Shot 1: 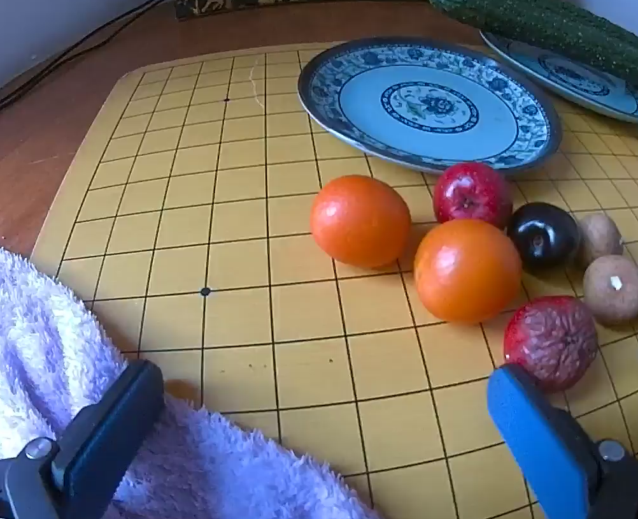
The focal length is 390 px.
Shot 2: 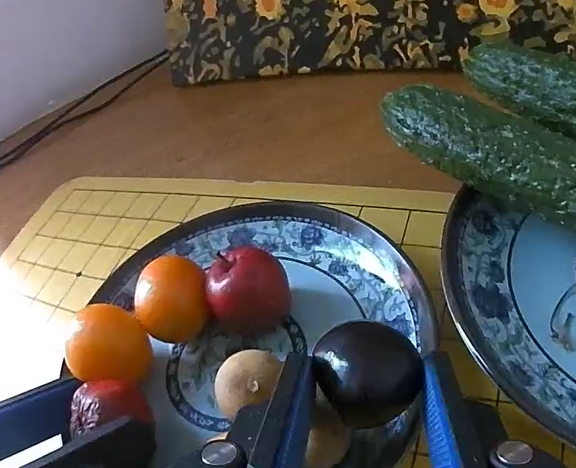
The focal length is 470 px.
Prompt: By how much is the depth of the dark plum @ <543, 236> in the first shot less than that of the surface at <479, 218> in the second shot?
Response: 0.056 m

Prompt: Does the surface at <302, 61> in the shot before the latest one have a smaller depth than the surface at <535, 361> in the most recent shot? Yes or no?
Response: no

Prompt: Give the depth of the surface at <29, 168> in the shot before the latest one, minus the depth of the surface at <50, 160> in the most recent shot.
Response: -0.177 m

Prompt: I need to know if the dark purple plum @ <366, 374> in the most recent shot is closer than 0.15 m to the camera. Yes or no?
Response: yes

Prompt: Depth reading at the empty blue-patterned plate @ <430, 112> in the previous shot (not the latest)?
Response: 0.197 m

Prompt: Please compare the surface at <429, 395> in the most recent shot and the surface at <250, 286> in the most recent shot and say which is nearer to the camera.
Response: the surface at <429, 395> in the most recent shot

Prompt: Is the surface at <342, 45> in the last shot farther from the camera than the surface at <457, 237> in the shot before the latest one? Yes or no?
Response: yes

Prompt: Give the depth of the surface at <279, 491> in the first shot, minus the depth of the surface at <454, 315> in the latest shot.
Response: -0.052 m

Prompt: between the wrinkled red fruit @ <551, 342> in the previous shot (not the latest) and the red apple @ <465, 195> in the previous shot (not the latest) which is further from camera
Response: the red apple

